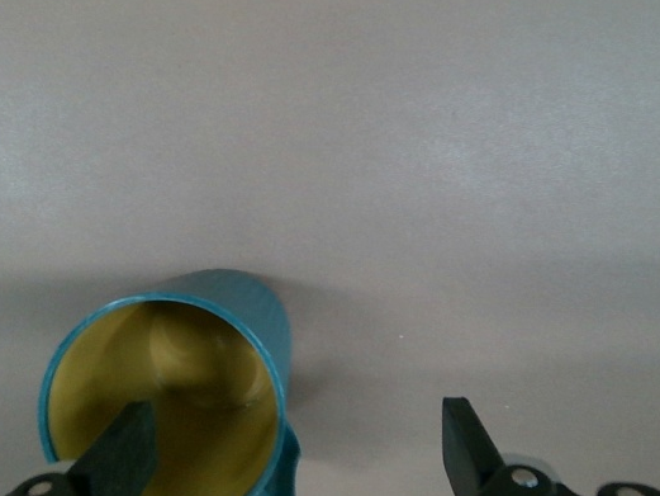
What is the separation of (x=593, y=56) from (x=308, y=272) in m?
0.184

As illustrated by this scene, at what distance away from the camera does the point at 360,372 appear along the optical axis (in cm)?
25.5

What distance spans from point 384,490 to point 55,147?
0.244m

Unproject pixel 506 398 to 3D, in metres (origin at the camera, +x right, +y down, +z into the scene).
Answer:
(0.092, 0.079, 0.258)

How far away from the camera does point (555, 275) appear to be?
25.4 cm

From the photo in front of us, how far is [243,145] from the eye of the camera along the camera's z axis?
247 mm

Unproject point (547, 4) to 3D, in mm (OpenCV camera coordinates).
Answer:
(112, -125, 245)

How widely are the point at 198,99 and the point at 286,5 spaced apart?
6.5cm

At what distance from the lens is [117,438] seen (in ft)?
0.419

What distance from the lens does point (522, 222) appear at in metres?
0.252

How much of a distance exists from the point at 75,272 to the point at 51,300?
0.75 inches

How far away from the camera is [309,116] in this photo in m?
0.247

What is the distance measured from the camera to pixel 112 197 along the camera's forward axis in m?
0.248

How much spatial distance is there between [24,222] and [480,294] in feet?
0.775

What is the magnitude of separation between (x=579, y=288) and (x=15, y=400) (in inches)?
11.70

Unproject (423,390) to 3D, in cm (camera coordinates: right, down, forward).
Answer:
(4.9, 7.3, 25.7)

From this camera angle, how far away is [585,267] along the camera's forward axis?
25.4cm

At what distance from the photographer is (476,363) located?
25.6cm
